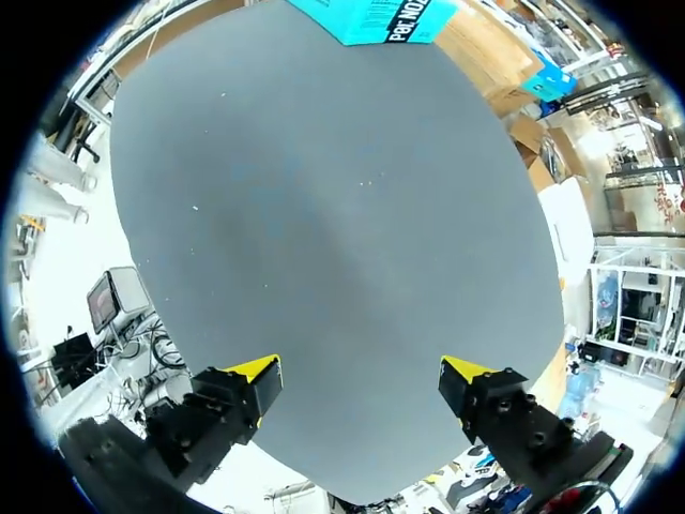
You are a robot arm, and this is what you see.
Between point (221, 186) and point (480, 117), the one closer to the camera is point (221, 186).
The image puts point (378, 378) at a depth of 11.0 inches.
The distance of point (378, 378) from point (480, 117) is about 19.3 inches.
In this image, the depth of point (459, 202) is roughly 11.6 inches.
Measured point to point, point (428, 215) and point (221, 186) are 10.6 inches apart.
Seen from the camera, point (423, 189) lies at a depth of 11.0 inches.
The depth of point (337, 405) is 10.6 inches.
As the crow flies, point (337, 405) to point (423, 189) is 12.5 inches.
